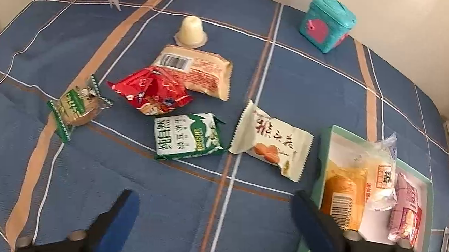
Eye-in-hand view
Prompt: Please work out how wide the green-and-white packet at (x=187, y=137) is. (Unit: centimeters) Number only.
Response: 4.2

Prompt: Say how far the white packet at (x=272, y=145) is from the orange-beige packet at (x=198, y=70). (Unit: centimeters) Number only.
Response: 11.6

Prompt: Taking depth into account, what's the distance between the teal box at (x=327, y=28) and the red packet at (x=150, y=91)? (Unit: centimeters) Number only.
Response: 30.3

Prompt: How far are the jelly cup at (x=191, y=33) and the green-and-white packet at (x=187, y=137) from each other? (Unit: centimeters) Number only.
Response: 15.7

Prompt: Between the teal box and the red packet at (x=150, y=91), which is at greater depth?
Response: teal box

Prompt: Depth comparison between the green-and-white packet at (x=187, y=137) and the jelly cup: which is farther?
Response: jelly cup

